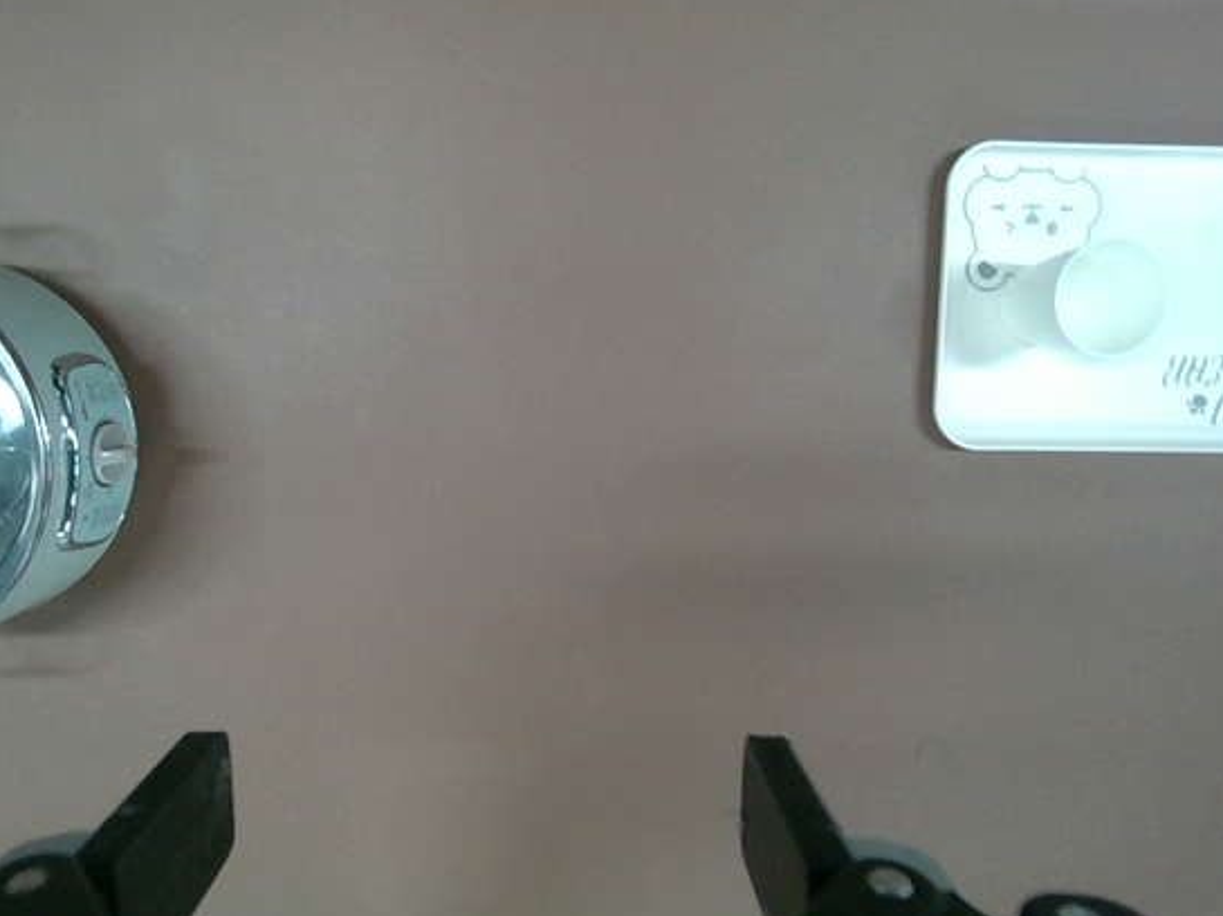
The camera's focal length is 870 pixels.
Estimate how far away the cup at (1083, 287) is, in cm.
58.0
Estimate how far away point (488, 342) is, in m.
0.63
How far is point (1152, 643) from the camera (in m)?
0.67
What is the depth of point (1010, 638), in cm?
66.5
